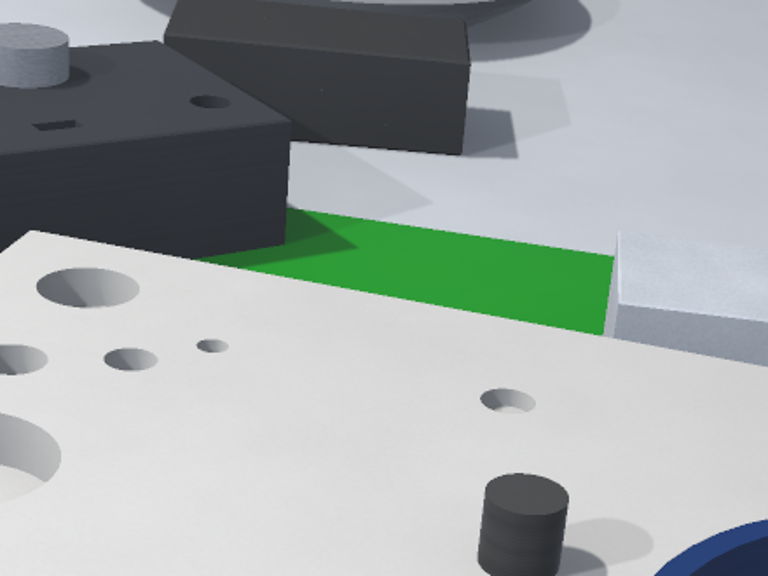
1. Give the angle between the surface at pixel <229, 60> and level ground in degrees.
90°
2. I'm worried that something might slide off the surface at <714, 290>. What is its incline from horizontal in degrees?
0°
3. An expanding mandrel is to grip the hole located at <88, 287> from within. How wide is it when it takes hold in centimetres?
2 cm
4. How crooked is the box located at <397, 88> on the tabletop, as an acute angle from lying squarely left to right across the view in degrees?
1°
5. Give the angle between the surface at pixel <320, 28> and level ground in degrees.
0°
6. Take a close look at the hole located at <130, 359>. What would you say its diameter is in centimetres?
1 cm
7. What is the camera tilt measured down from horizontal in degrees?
23°
